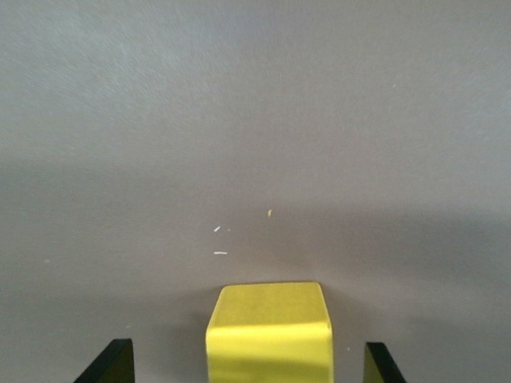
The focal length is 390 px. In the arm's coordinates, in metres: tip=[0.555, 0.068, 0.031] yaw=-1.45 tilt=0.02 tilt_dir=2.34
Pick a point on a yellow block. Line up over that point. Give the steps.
Yellow block: at (270, 329)
Where the gripper would land: (252, 352)
Error right in the image ~ 0.008 m
Error up in the image ~ 0.014 m
Image right, in the arm's axes = (cos(yaw), sin(yaw)) = (cos(-1.45), sin(-1.45)) = (0.121, -0.993)
Image up, in the arm's axes = (-sin(yaw), cos(yaw)) = (0.993, 0.121)
Move = error right * image right + error up * image up = 0.008 * (0.121, -0.993) + 0.014 * (0.993, 0.121) = (0.015, -0.006) m
New position = tip + move = (0.555, 0.068) + (0.015, -0.006) = (0.570, 0.062) m
Distance to move = sqrt(0.015**2 + (-0.006)**2) = 0.016 m
Lined up before moving (within 0.02 m)? 0.016 < 0.02, so yes
